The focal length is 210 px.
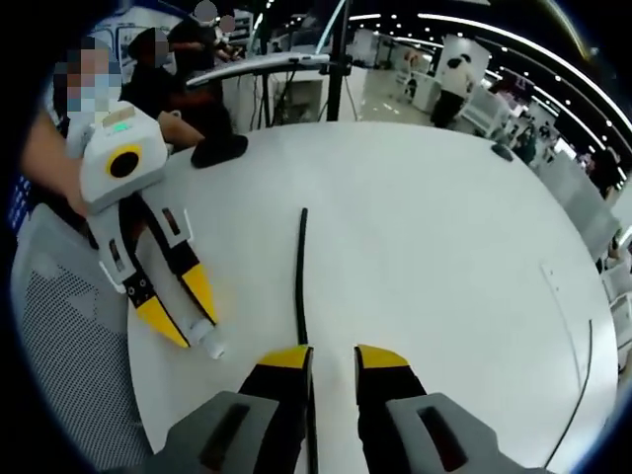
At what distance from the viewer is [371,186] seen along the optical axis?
274mm

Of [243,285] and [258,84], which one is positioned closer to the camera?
[243,285]

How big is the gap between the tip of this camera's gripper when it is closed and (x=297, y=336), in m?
0.043

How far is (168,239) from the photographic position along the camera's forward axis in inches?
5.14

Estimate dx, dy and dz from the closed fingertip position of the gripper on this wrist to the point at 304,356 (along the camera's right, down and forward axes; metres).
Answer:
(-0.014, -0.009, -0.037)

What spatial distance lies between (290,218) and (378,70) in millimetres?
5486

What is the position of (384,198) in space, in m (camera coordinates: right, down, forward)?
(0.077, -0.060, 0.261)

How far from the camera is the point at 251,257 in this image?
0.643 ft

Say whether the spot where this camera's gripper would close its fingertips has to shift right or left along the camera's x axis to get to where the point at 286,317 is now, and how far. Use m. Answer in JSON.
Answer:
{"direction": "left", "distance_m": 0.036}

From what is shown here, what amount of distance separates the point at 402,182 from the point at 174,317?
0.333 meters

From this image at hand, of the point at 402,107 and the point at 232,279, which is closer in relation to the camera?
the point at 232,279

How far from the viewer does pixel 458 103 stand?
6.723 ft

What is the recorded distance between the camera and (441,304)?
180 millimetres

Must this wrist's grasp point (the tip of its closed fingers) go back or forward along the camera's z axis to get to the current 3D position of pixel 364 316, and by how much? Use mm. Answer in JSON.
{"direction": "forward", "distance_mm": 45}

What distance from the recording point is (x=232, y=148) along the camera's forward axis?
0.286 metres

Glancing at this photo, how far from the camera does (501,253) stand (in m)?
0.226

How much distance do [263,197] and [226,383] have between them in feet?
0.676

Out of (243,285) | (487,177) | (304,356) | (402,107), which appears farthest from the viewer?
(402,107)

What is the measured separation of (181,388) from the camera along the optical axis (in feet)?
0.373

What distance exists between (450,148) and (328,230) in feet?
1.370

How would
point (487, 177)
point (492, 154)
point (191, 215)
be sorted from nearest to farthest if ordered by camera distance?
point (191, 215), point (487, 177), point (492, 154)

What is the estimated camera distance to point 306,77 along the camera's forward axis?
1.217 meters

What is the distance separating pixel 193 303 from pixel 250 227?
10.1 cm

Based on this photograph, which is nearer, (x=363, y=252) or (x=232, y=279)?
(x=232, y=279)

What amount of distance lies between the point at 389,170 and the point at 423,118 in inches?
138.26

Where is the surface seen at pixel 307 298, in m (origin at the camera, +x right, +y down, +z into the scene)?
(-0.015, 0.047, 0.177)

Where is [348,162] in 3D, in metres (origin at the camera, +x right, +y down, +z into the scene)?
(0.035, -0.127, 0.304)
